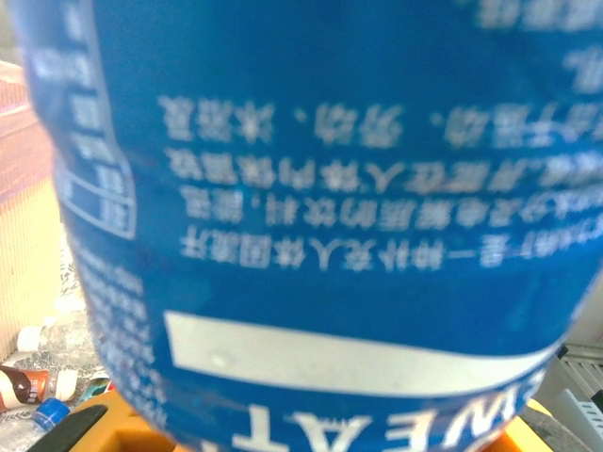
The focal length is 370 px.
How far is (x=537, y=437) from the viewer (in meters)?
0.05

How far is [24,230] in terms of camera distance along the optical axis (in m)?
0.40

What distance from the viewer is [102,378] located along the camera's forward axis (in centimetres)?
38.6

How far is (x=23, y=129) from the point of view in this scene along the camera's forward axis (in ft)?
1.14

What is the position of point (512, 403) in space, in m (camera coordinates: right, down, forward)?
(0.035, 0.029, 0.060)

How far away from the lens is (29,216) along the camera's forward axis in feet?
1.31

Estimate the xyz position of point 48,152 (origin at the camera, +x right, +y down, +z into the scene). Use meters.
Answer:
(-0.273, -0.081, 0.403)

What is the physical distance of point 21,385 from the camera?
1.266 ft

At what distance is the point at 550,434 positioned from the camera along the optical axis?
5.4cm

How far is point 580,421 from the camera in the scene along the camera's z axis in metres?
0.36

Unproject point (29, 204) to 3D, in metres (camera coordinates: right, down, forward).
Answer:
(-0.287, -0.023, 0.394)

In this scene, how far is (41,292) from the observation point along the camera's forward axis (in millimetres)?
477

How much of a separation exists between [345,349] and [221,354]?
0.02 m
